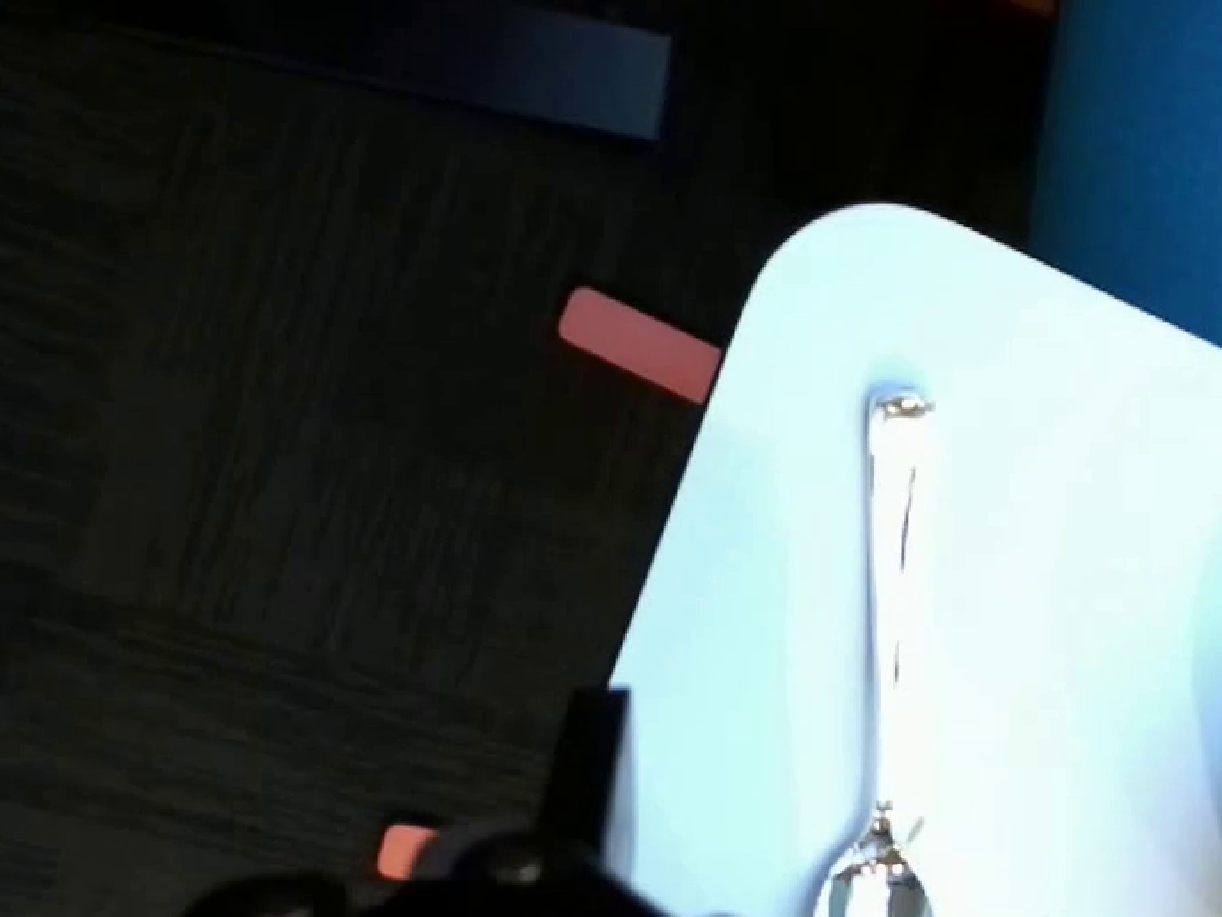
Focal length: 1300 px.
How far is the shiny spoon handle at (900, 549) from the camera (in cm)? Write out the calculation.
Actual size: about 11.2 cm
Opposite edges: (900, 390), (900, 805)
Apparent size = 805 - 390 = 415 px
Depth = focal length * actual size / apparent size = 1300 * 11.2 / 415 = 35.1 cm
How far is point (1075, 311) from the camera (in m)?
0.346
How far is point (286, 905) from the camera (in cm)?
10.6
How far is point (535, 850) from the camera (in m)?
0.117
